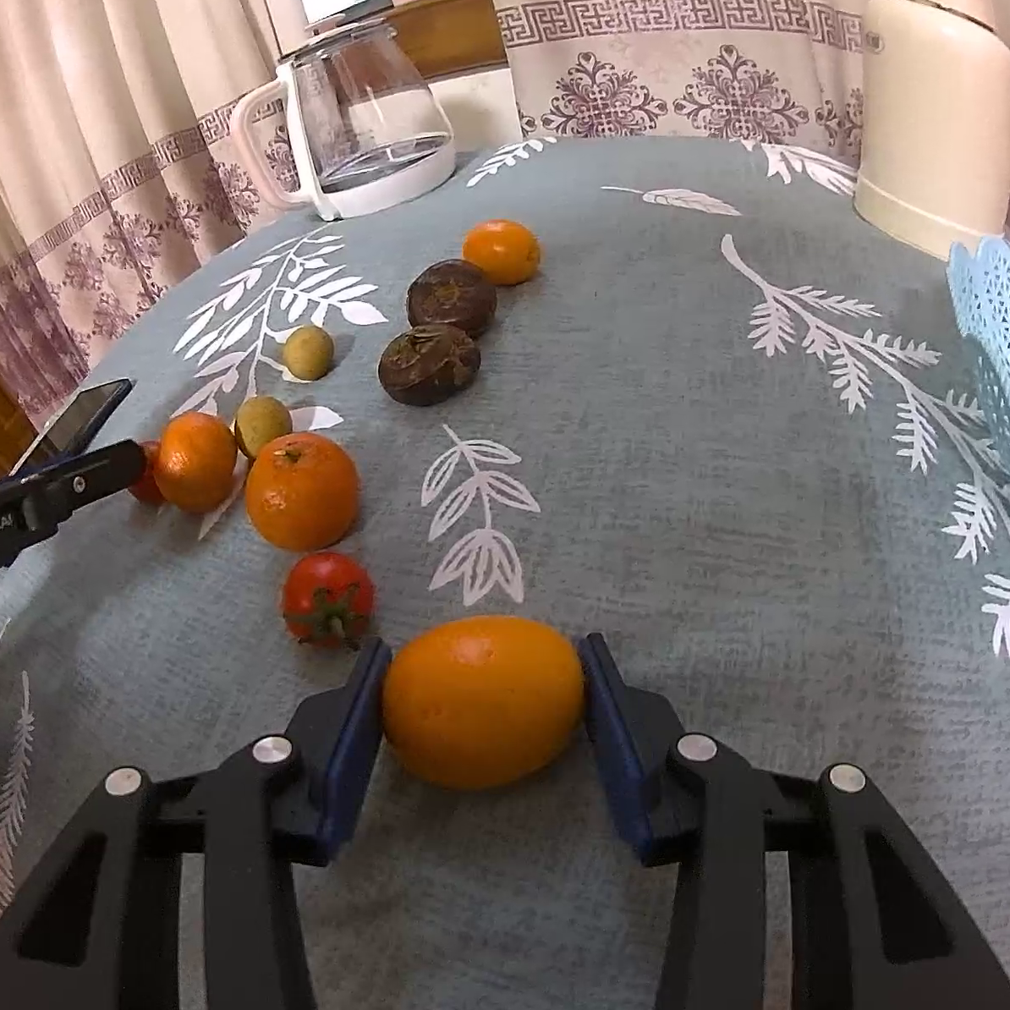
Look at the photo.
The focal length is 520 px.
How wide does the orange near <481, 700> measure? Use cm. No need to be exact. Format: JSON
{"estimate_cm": 4}
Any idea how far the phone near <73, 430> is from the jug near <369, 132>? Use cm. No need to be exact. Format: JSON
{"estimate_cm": 36}
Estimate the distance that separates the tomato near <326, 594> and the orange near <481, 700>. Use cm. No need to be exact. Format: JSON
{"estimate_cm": 6}
